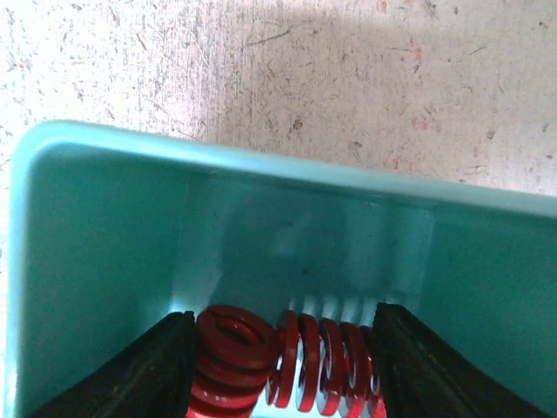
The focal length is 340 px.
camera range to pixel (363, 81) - 4.6 inches
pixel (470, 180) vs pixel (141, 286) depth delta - 1.1 inches
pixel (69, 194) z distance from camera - 2.4 inches
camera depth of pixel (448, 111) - 4.7 inches
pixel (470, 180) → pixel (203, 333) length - 4.2 inches
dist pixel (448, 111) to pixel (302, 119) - 2.1 inches
